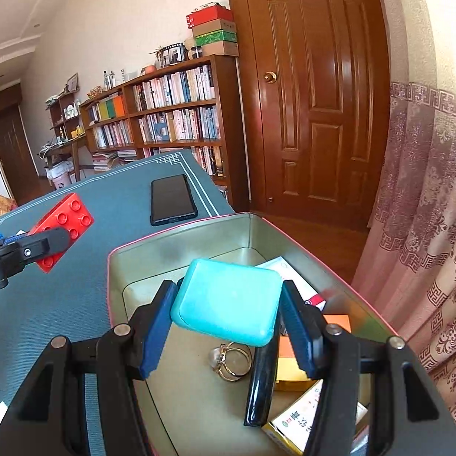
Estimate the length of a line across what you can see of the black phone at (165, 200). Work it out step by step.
True span ≈ 7.4 cm
Edge pixels: (151, 203), (191, 195)
Span in the image = √((191 − 151)² + (203 − 195)²) = 41 px
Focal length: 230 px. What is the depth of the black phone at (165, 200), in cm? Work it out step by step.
Depth = focal length × true span ÷ span in the image = 230 × 7.4 ÷ 41 = 41.5 cm
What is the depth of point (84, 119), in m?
1.76
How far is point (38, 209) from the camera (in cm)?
48.5
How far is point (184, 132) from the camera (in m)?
1.39
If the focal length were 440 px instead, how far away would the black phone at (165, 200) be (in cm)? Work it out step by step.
Depth = focal length × true span ÷ span in the image = 440 × 7.4 ÷ 41 = 79.4 cm
